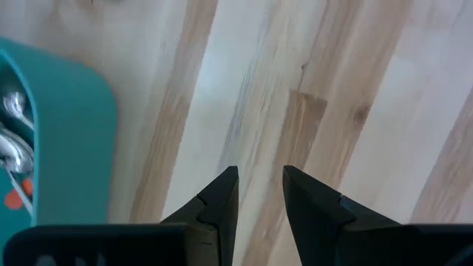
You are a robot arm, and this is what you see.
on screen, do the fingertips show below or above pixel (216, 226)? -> above
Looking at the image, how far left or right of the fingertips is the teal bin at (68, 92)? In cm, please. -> 12.3 left
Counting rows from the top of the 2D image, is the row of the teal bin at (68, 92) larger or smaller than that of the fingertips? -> smaller
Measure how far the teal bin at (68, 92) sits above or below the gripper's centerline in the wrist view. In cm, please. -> 2.9 up
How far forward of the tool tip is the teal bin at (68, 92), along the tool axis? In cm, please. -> 5.9
